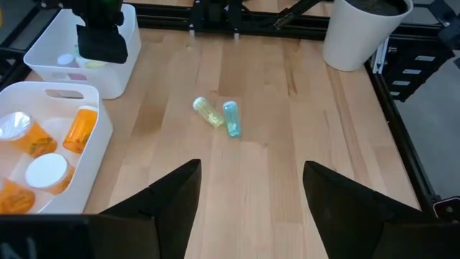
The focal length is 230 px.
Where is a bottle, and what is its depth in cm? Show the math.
Location: (231, 107)
Endpoints: (229, 101), (235, 137)
Size in pixels = sqrt((235 - 229)^2 + (137 - 101)^2) = 36 px
True size: about 6.6 cm
Depth = focal length * true size / size in pixels = 230 * 6.6 / 36 = 42.2 cm
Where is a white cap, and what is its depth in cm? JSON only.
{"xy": [47, 170], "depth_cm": 28.6}
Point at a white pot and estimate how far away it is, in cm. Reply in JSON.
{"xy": [360, 29], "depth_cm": 42.7}
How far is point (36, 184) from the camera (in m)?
0.28
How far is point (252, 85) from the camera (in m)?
0.48
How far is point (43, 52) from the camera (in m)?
0.40
